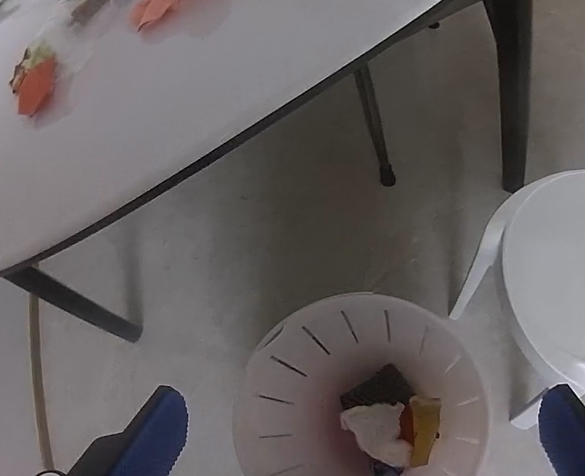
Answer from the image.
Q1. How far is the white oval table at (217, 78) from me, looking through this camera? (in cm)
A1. Around 31 cm

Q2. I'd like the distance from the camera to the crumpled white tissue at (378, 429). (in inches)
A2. Around 22 in

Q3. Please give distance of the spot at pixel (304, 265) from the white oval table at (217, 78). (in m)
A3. Around 0.80 m

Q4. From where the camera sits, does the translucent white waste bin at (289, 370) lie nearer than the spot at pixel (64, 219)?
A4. No

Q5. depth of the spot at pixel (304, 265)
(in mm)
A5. Around 1079 mm

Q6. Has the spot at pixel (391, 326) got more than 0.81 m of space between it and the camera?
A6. No

